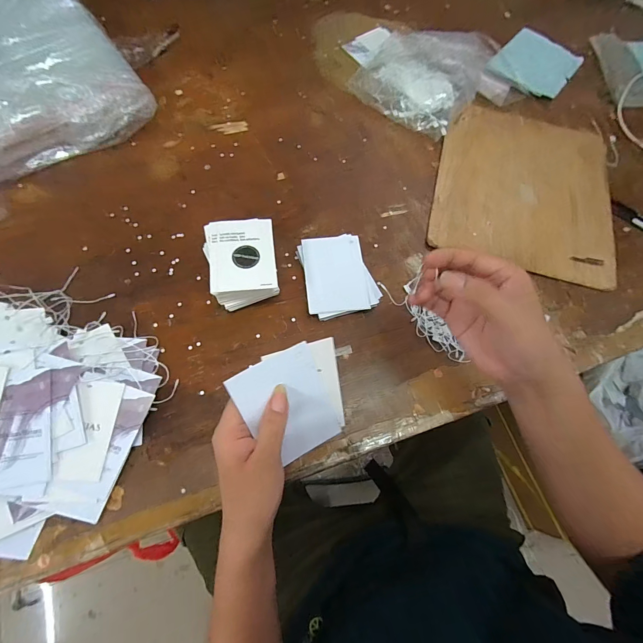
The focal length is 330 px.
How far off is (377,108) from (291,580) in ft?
2.21

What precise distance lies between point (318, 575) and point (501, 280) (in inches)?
16.20

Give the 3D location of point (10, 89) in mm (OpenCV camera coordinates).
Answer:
(-386, -288, 411)

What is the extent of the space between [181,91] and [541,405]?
0.62 metres

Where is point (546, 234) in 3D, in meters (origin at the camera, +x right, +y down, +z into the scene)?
(0.301, -0.117, 0.442)

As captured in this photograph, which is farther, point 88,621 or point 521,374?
point 88,621

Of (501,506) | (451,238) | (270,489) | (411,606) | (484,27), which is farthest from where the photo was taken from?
(484,27)

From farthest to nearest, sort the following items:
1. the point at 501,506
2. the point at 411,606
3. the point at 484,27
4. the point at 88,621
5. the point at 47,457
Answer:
the point at 88,621 → the point at 484,27 → the point at 501,506 → the point at 411,606 → the point at 47,457

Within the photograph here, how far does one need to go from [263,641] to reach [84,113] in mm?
607

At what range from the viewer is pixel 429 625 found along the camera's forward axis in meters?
0.32

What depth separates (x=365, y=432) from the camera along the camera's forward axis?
0.34 meters

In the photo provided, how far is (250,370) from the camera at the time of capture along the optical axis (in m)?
0.26

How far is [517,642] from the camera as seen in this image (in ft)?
0.94

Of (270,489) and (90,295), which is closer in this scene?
(270,489)

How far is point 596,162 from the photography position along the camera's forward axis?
48.9cm

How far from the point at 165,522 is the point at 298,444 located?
0.15 m

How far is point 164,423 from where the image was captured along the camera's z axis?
337mm

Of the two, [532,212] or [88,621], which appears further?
[88,621]

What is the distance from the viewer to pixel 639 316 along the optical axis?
16.21 inches

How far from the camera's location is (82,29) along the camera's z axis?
47.8 centimetres

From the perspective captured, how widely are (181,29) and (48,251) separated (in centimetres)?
43.5

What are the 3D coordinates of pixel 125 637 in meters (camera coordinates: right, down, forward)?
(-0.487, 0.785, 0.823)

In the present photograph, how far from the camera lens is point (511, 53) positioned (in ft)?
1.83
